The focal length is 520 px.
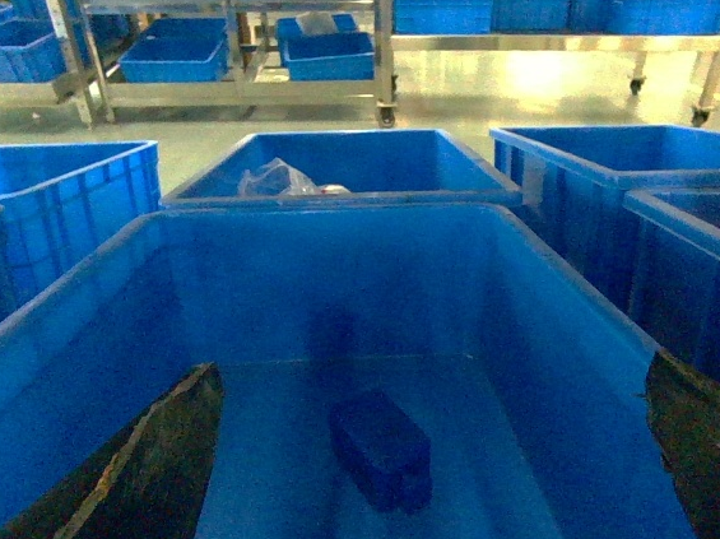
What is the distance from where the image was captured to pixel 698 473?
8.2cm

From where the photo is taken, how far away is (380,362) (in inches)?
19.56

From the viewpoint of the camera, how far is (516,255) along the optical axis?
0.384m

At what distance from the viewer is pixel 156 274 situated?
44.0 cm

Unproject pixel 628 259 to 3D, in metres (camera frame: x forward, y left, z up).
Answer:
(0.488, -0.263, 0.010)

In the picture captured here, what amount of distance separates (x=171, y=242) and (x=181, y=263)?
20mm

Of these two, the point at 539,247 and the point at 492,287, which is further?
the point at 492,287

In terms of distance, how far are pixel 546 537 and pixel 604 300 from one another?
0.529 ft

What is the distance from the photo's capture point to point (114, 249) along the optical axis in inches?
14.91

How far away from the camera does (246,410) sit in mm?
446

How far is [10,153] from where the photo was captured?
909 mm

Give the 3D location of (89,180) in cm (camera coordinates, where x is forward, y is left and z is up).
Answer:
(68.8, 35.5, 11.8)

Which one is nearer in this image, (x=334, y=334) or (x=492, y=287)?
(x=492, y=287)

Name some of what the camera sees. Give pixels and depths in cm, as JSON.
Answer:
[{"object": "large blue bin", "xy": [120, 269], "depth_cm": 38.1}]

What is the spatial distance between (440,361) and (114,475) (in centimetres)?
44.0

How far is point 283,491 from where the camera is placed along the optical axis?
0.370 meters

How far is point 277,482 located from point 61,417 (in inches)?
6.02

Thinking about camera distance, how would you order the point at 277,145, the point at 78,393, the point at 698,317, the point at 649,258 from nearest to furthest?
the point at 78,393 → the point at 698,317 → the point at 649,258 → the point at 277,145
